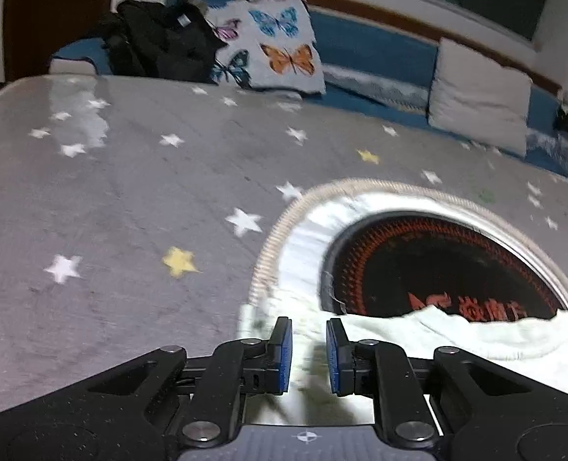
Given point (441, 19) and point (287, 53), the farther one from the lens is point (441, 19).
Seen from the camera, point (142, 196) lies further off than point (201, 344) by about 8.4 cm.
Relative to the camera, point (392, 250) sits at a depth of 27.4 cm.
